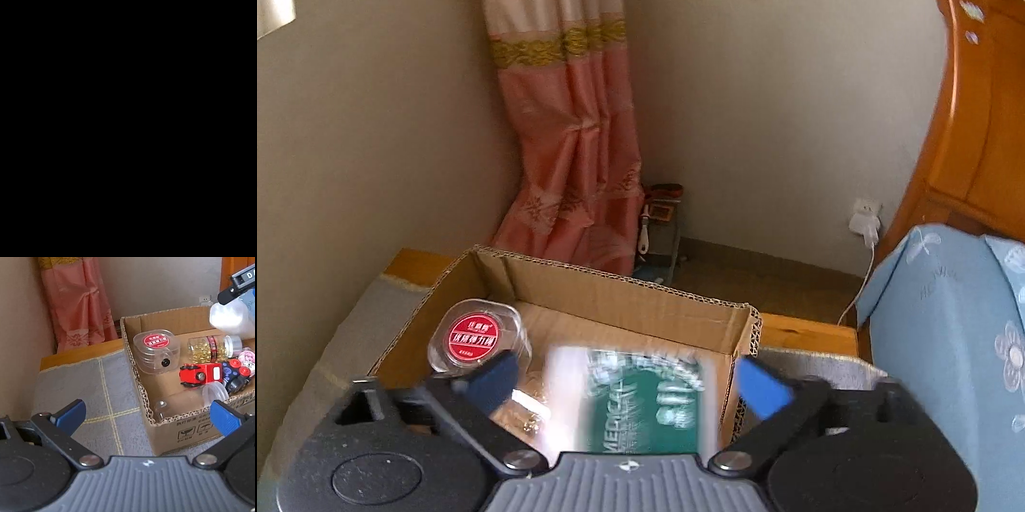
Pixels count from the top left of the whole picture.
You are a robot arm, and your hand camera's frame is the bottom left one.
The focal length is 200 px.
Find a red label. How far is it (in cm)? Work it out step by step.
Location: (156, 340)
Edges: (142, 341), (169, 341)
Span in the image = 169 - 142 = 27 px
Actual span: about 4.4 cm
Depth = focal length * actual span / span in the image = 200 * 4.4 / 27 = 32.6 cm
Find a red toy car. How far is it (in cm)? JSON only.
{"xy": [200, 374], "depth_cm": 26.7}
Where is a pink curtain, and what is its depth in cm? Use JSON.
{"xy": [70, 269], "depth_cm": 59.6}
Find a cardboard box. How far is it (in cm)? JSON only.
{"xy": [175, 434], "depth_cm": 20.1}
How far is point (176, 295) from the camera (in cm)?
114.1
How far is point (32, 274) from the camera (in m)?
0.552
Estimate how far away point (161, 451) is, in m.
0.220
